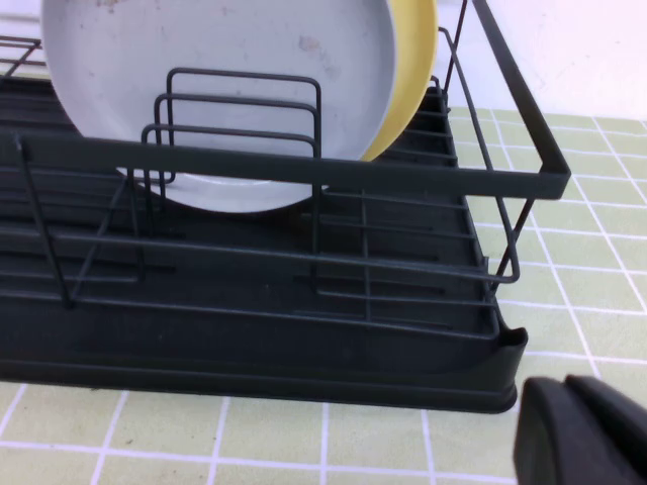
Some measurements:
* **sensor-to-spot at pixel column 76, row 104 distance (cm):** 33.5
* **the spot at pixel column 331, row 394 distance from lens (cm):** 29.0
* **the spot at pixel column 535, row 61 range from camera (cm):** 50.5
